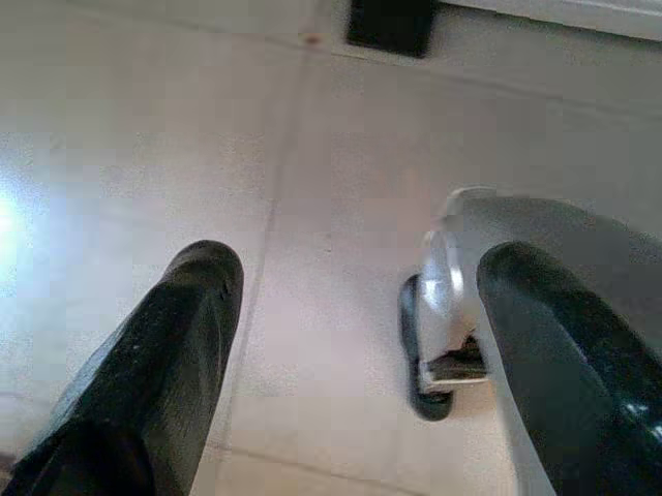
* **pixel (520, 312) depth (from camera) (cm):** 8.2
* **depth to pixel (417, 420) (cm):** 56.7
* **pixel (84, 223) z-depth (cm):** 60.3
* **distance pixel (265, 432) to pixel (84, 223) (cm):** 39.6
